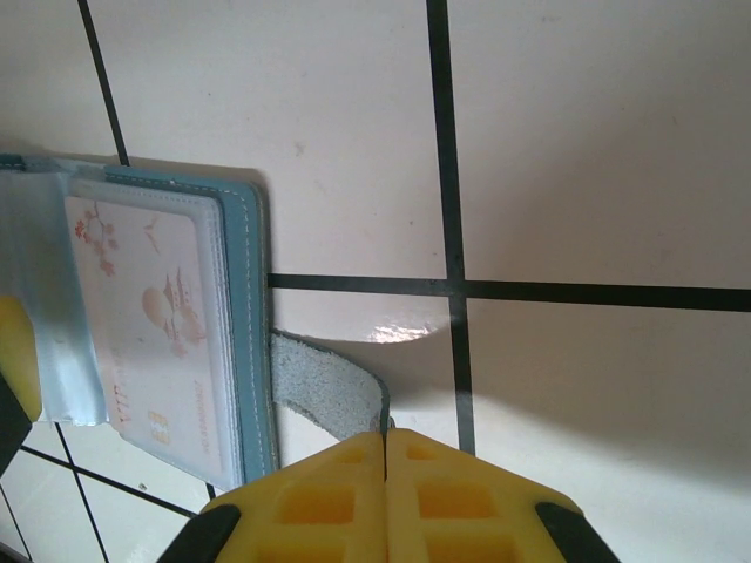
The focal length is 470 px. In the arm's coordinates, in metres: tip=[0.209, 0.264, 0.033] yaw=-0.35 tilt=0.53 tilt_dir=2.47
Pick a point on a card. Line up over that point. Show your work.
Card: pixel (136, 255)
Spot straight below the gripper: (429, 404)
Gap right in the picture: about -0.091 m
Gap up in the picture: about 0.031 m
Picture right, in the arm's axes = (cos(yaw), sin(yaw)) = (cos(-0.35), sin(-0.35)) = (0.939, -0.343)
Picture up, in the arm's axes = (-sin(yaw), cos(yaw)) = (0.343, 0.939)
Move = gap right * picture right + gap up * picture up = -0.091 * (0.939, -0.343) + 0.031 * (0.343, 0.939) = (-0.075, 0.060) m
Goal = tip + move = (0.209, 0.264) + (-0.075, 0.060) = (0.134, 0.324) m
Length of the move = sqrt((-0.075)^2 + 0.060^2) = 0.096 m
Lined up to begin with (within 0.02 m)? 0.096 >= 0.02, so no
